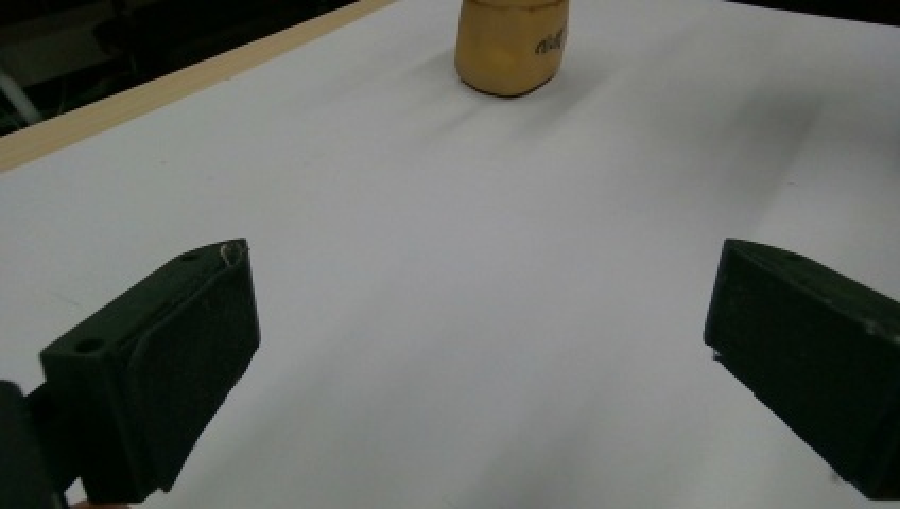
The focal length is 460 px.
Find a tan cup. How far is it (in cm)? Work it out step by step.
Location: (510, 37)
Edge pixels: (457, 47), (563, 47)
Size in pixels = 563 − 457 = 106 px
True size ≈ 7.4 cm
Depth = focal length × true size ÷ size in pixels = 460 × 7.4 ÷ 106 = 32.1 cm
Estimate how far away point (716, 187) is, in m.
0.257
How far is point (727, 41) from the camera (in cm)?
39.3
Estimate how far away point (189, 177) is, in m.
0.275
